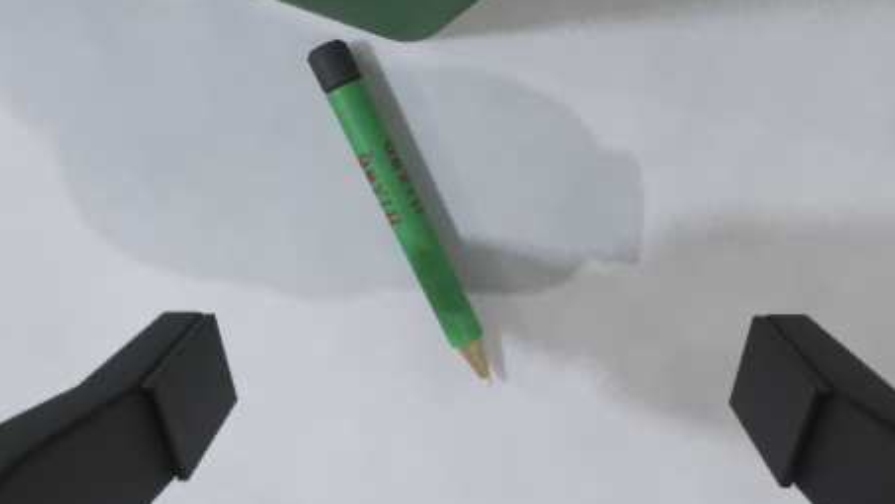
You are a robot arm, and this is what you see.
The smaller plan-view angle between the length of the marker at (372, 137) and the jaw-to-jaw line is 66°.
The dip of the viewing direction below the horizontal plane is 71°.
